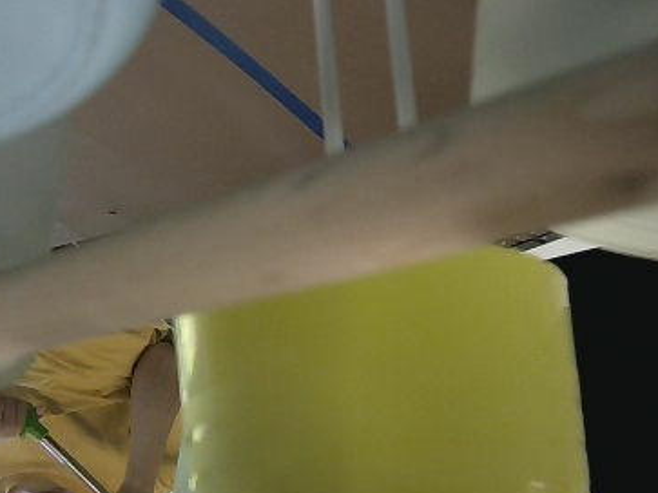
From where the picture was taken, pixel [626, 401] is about 45 cm away.
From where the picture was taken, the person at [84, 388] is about 159 cm away.
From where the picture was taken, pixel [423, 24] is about 34 cm away.
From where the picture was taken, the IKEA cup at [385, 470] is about 12 cm away.
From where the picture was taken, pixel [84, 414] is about 161 cm away.
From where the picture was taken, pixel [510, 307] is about 13 cm away.
